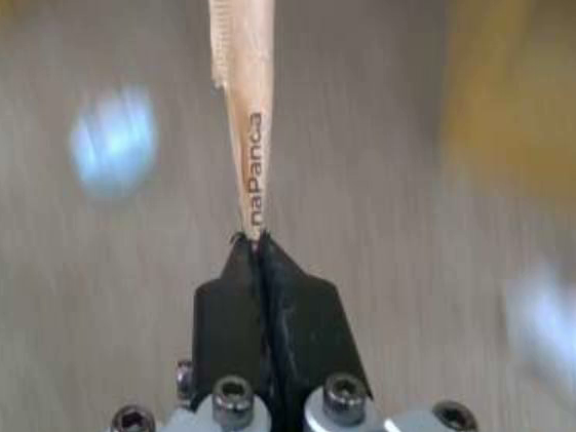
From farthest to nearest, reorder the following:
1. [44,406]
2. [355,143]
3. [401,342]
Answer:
[355,143]
[401,342]
[44,406]

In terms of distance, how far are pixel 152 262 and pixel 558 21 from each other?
1.873 ft

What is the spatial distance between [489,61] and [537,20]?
0.381 feet

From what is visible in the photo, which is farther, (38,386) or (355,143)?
(355,143)

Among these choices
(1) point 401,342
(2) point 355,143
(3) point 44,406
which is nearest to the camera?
(3) point 44,406

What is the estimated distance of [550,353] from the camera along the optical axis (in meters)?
0.543

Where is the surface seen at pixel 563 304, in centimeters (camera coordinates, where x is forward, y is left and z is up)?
(54.0, -27.4, -6.9)

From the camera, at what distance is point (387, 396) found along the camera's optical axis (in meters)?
0.480

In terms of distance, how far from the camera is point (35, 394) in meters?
0.408

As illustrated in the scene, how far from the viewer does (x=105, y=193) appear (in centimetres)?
53.9

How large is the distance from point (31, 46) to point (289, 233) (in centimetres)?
40.7

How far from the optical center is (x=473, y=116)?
67.3 cm

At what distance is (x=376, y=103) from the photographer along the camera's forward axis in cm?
70.7

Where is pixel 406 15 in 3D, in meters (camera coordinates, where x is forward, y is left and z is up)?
(0.835, -0.180, 0.235)

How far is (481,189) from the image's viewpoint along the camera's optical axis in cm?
65.3

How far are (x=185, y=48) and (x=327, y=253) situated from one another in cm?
31.4

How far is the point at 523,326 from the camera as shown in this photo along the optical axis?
551mm

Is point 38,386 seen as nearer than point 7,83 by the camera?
Yes

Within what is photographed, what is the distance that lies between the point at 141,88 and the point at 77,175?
0.139 metres

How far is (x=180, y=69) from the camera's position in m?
0.672

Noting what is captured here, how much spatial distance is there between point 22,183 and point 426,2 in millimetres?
664

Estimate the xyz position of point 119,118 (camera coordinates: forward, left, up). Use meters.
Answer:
(0.565, 0.198, 0.086)
